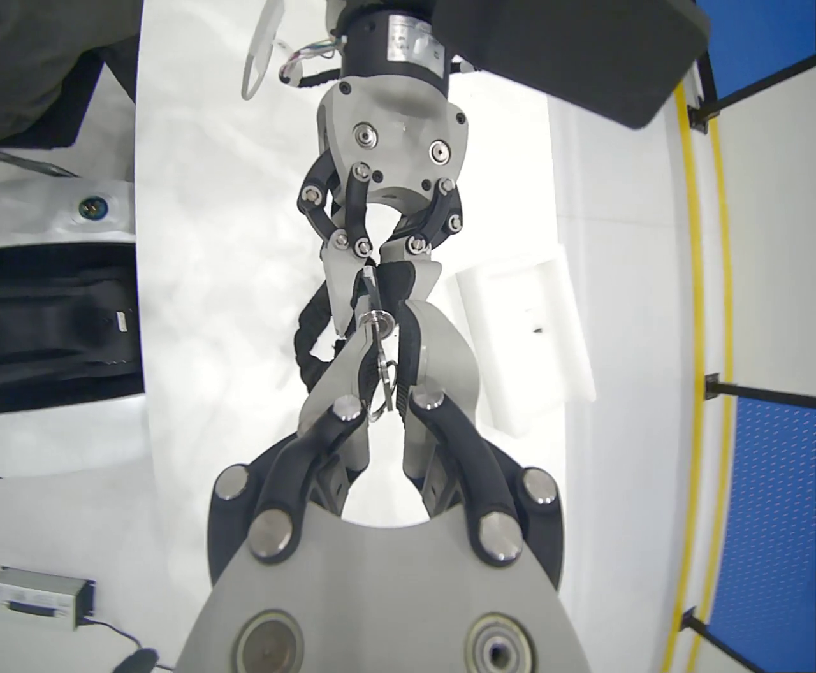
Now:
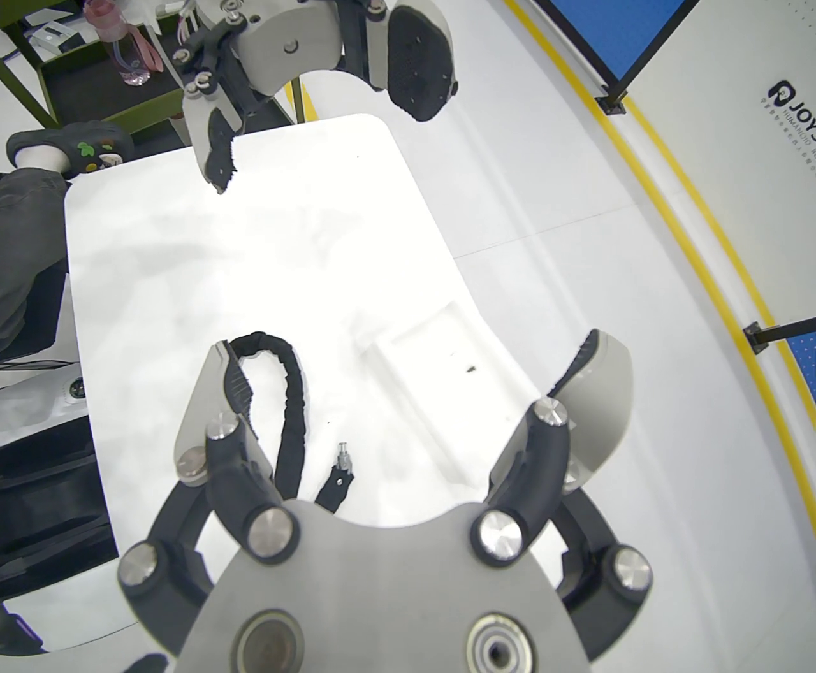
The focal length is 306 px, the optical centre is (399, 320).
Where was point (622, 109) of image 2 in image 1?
[705, 129]
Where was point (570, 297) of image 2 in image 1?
[585, 292]
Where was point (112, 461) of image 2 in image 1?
[157, 304]
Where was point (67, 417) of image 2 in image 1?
[71, 237]
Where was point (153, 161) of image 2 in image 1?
out of view
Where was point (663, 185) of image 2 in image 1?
[705, 220]
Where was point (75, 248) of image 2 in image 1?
[152, 32]
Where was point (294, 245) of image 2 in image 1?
hidden
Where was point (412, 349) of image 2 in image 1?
[494, 292]
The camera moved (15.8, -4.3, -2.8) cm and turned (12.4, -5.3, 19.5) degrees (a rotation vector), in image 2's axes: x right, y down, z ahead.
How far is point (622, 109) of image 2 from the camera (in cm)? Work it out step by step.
In image 1: (705, 129)
Lens distortion: too large to triangulate
Depth by eye ~ 170.9 cm
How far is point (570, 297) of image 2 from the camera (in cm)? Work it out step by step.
In image 1: (585, 292)
Lens distortion: small
Without the rotation = (585, 292) rotated by (-12.4, 5.3, -19.5) degrees = (612, 289)
Shift in x = 612 - 570 = 42 px
Pixels from centre = 612 - 399 = 213 px
Depth = (focal length * move right - pixels from centre * move ahead) / shift = (306 * 15.8 - 213 * (-2.8)) / 42 = (4834.8 - (-596.4)) / 42 = 5431.2 / 42 = 129.3 cm
